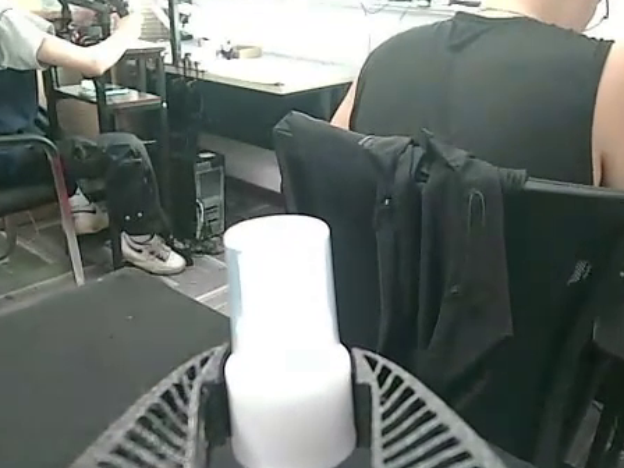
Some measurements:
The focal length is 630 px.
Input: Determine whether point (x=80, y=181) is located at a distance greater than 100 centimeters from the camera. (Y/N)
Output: Y
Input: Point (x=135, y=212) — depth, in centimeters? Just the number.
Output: 221
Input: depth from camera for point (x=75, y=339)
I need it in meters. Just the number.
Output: 0.64
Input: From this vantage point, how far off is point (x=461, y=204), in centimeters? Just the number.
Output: 67
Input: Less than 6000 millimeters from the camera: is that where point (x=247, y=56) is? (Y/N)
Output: Y
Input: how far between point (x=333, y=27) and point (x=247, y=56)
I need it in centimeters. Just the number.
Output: 37
